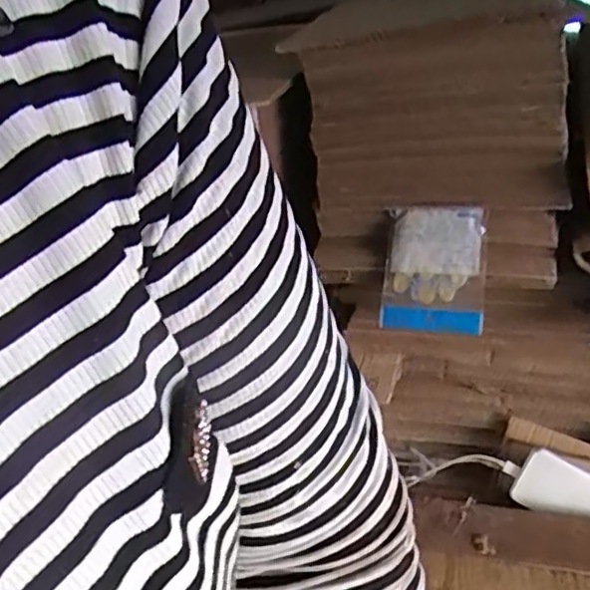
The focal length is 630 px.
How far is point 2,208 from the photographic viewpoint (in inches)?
5.89

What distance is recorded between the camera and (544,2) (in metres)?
0.678

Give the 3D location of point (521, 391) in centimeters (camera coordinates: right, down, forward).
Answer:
(31.4, 13.3, 87.2)

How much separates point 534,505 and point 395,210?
0.424 meters

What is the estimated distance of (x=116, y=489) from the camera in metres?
0.166

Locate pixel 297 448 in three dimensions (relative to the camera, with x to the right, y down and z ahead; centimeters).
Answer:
(0.1, 5.9, 24.3)

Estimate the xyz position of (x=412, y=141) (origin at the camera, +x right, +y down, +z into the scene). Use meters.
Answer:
(0.157, -0.206, 0.842)

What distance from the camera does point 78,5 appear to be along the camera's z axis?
0.158 m

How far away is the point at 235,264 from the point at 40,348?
7.0 centimetres

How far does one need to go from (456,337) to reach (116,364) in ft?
2.597

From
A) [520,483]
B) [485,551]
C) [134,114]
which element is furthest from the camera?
[520,483]

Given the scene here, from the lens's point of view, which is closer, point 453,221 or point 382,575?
point 382,575

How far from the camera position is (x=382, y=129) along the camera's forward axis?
86.5cm

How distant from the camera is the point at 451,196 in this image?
33.00 inches

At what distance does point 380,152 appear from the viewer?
34.45 inches

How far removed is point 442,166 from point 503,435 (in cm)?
37.4

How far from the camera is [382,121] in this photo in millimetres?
862

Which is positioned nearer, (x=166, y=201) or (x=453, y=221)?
(x=166, y=201)

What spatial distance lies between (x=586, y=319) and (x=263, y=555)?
69.7cm

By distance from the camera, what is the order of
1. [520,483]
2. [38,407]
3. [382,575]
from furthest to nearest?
[520,483], [382,575], [38,407]

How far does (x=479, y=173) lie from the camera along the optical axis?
0.814 m

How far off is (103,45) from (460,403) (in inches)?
32.29

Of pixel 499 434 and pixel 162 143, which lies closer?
pixel 162 143
